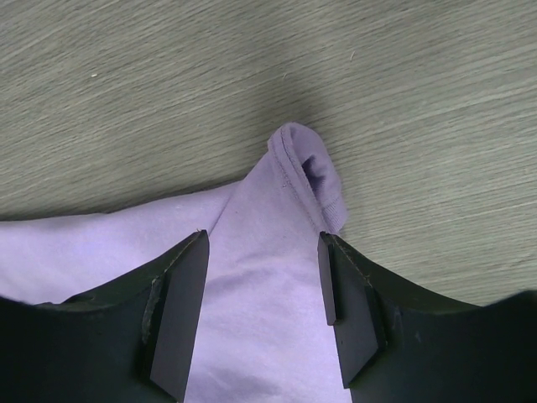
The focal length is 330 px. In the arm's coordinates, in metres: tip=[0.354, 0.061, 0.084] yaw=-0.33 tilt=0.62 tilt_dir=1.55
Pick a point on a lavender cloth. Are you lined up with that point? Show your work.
Lavender cloth: at (265, 348)
Spot straight below the gripper: (280, 212)
Error right in the image: about -0.013 m
Error up in the image: about -0.111 m
Image right, in the arm's axes = (cos(yaw), sin(yaw)) = (cos(-0.33), sin(-0.33)) = (0.946, -0.324)
Image up, in the arm's axes = (-sin(yaw), cos(yaw)) = (0.324, 0.946)
Move = error right * image right + error up * image up = -0.013 * (0.946, -0.324) + (-0.111) * (0.324, 0.946) = (-0.048, -0.101) m
Target = tip + move = (0.354, 0.061) + (-0.048, -0.101) = (0.306, -0.040) m
Length of the move = sqrt((-0.048)^2 + (-0.101)^2) = 0.112 m
Lined up (within 0.02 m)? 0.112 >= 0.02, so no
